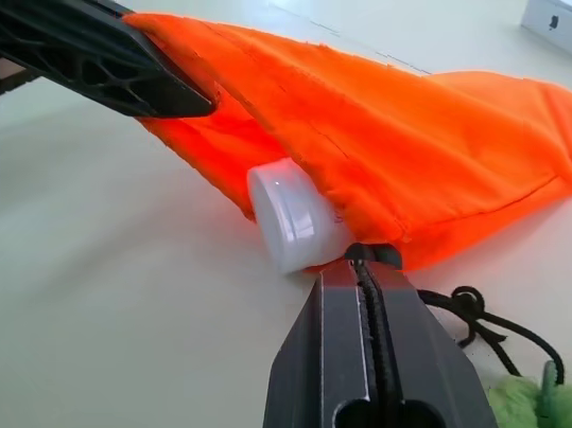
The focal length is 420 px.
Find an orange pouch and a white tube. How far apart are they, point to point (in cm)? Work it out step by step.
Orange pouch: at (403, 146), depth ≈ 14.7 cm
White tube: at (289, 220), depth ≈ 13.3 cm
Gap across the image ≈ 4.8 cm
Depth gap = 14.7 − 13.3 = 1.4 cm
Total distance = √(gap across the image² + depth gap²) = √(4.8² + 1.4²) = 5.0 cm
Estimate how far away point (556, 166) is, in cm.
19.1
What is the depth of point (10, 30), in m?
0.126
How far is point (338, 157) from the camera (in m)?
0.135
